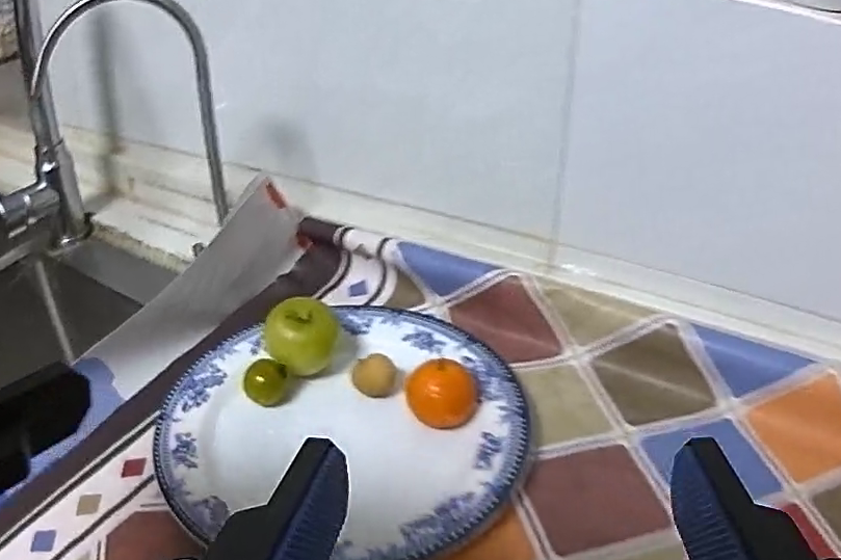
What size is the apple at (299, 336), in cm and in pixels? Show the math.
Real size ~ 4.5 cm
Edges: (280, 362), (324, 304)
Size in pixels = sqrt((324 - 280)**2 + (362 - 304)**2) = 73 px
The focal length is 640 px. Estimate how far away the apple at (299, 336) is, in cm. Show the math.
Depth = focal length * real size / size in pixels = 640 * 4.5 / 73 = 39.5 cm
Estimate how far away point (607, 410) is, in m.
0.39
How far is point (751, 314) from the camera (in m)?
0.40
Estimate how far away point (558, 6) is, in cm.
36.1
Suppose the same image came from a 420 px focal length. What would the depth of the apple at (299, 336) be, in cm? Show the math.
Depth = focal length * real size / size in pixels = 420 * 4.5 / 73 = 25.9 cm
